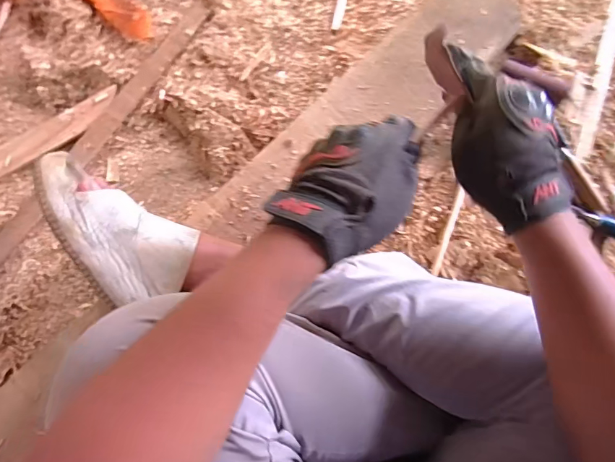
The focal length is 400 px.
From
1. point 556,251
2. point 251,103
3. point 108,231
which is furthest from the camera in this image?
point 251,103

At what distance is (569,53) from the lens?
0.606m

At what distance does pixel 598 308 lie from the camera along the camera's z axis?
0.285 m

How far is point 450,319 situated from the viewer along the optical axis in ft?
1.307

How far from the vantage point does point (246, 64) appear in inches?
25.29

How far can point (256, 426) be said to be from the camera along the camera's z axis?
32.3 centimetres

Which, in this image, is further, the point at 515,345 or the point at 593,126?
the point at 593,126

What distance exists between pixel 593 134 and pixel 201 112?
583 millimetres

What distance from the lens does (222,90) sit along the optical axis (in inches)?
25.28

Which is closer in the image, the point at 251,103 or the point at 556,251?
the point at 556,251

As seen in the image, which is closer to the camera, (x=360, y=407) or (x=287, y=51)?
(x=360, y=407)

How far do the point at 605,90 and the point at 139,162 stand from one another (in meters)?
0.709

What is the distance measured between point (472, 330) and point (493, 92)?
224 millimetres

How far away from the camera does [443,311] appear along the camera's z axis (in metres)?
0.407

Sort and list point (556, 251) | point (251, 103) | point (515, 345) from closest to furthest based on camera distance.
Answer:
point (556, 251), point (515, 345), point (251, 103)

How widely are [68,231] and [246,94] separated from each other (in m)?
0.345

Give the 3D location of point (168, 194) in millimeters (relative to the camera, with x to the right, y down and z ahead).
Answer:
(-195, -50, 622)

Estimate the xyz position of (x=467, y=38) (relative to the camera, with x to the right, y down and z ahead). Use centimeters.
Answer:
(23.2, -27.2, 57.8)

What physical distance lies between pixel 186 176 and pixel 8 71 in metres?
0.285

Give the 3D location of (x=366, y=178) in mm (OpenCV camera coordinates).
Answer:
(42, -35, 284)

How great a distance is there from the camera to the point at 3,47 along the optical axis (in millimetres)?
659

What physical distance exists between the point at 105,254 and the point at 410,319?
305 millimetres

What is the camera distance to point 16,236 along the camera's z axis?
59.8 cm
